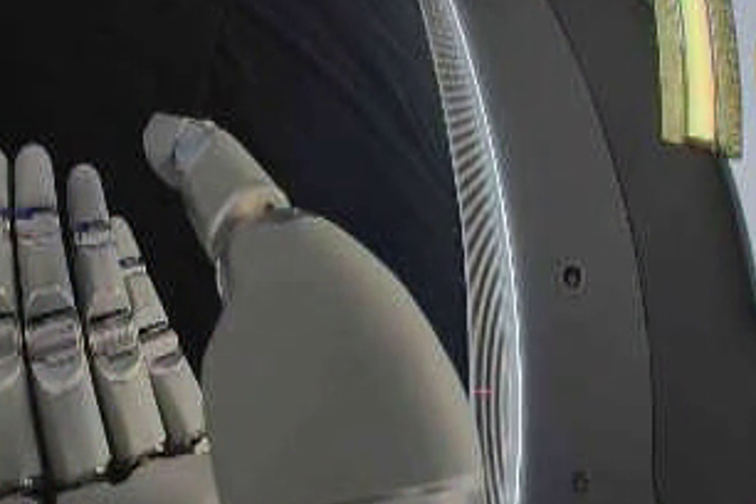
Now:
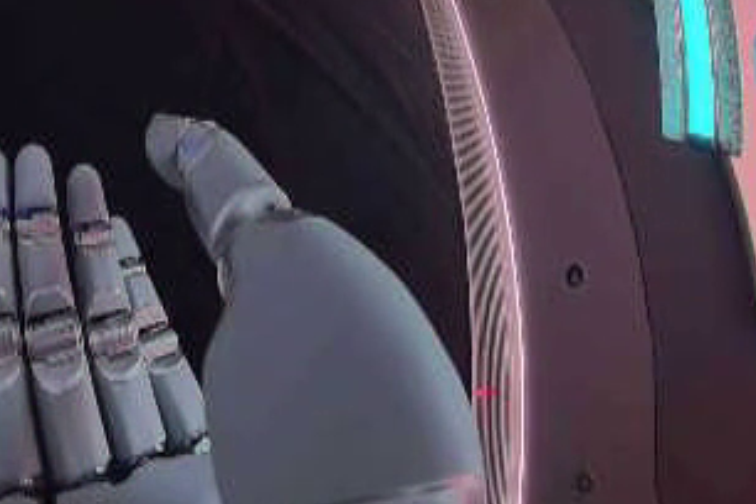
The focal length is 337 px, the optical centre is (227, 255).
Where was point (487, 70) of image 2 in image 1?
[485, 71]
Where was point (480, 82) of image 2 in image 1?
[478, 83]
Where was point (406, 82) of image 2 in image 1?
[404, 83]
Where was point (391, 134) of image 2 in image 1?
[389, 135]
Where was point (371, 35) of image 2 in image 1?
[370, 36]
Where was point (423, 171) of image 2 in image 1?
[421, 172]
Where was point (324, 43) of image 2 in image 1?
[323, 43]
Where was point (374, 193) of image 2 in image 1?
[372, 195]
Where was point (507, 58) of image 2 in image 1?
[505, 59]
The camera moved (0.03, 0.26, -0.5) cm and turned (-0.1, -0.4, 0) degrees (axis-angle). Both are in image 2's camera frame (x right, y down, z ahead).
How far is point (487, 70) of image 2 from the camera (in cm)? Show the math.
Match in image 1: (485, 71)
Lens distortion: too large to triangulate
Estimated depth ≈ 156.6 cm
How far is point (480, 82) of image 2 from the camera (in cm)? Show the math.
Match in image 1: (478, 83)
Lens distortion: too large to triangulate
Estimated depth ≈ 162.1 cm
